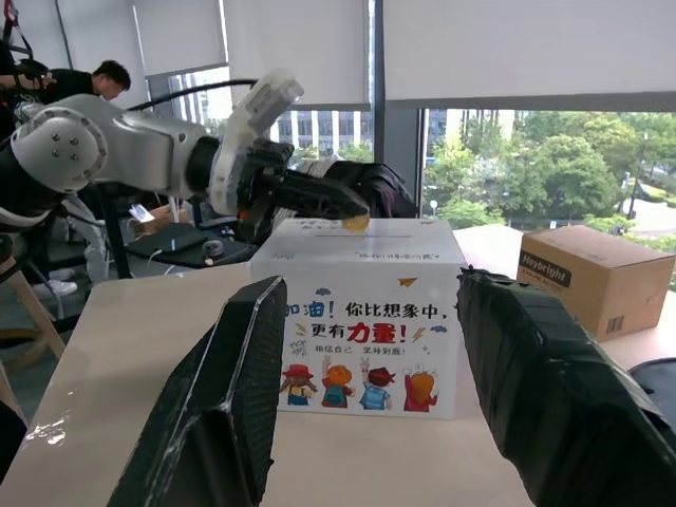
(1) What is the depth value of the spot at pixel column 430, row 257 in centimetres?
Solution: From the viewpoint of this photo, the spot at pixel column 430, row 257 is 31.3 centimeters away.
(2) How far is the gold coin at column 355, row 223 from me, looking through this camera in centimetres?
Solution: In camera coordinates, the gold coin at column 355, row 223 has a depth of 36.1 centimeters.
(3) depth check: the spot at pixel column 75, row 335 vs the spot at pixel column 176, row 172, which is farther
Solution: Ranking the spot at pixel column 75, row 335 and the spot at pixel column 176, row 172 by depth, the farther comes out as the spot at pixel column 75, row 335.
(4) Say the depth of the spot at pixel column 543, row 370. (in centimetres)
Solution: The spot at pixel column 543, row 370 sits 6.4 centimeters from the camera.
(5) Report the depth value at the spot at pixel column 129, row 175. (in centimetres)
Solution: The spot at pixel column 129, row 175 is at a depth of 32.2 centimeters.
(6) Give the depth of the spot at pixel column 150, row 430 relative to the camera. (in centimetres)
Solution: Along the camera's viewing axis, the spot at pixel column 150, row 430 is 6.0 centimeters out.
(7) Camera distance of the spot at pixel column 393, row 289 in centimetres?
Solution: The spot at pixel column 393, row 289 appears at a camera distance of 31.6 centimeters.
(8) Could you work out the distance between the spot at pixel column 75, row 335 and the gold coin at column 355, row 223 in centimetres?
Solution: The Euclidean distance from the spot at pixel column 75, row 335 to the gold coin at column 355, row 223 measures 36.3 centimeters.
